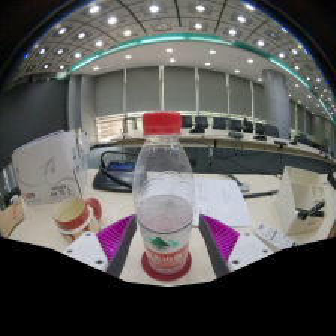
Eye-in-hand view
What depth would a depth sensor at the camera report for the red cap seen at (162, 123)?
Answer: approximately 0.094 m
How much distance separates the camera from the round red coaster seen at (167, 276)?
Answer: approximately 0.155 m
Check: the spot at (69, 132) nearer than 0.5 m to camera? True or false?
Answer: true
Given the spot at (146, 227) and the pale table seen at (263, 209), return the one closer to the camera.
Answer: the spot at (146, 227)
which one is more distant the spot at (251, 104) or the spot at (255, 225)
Answer: the spot at (251, 104)
what is distance of the spot at (192, 72) to the camera
Answer: approximately 4.028 m
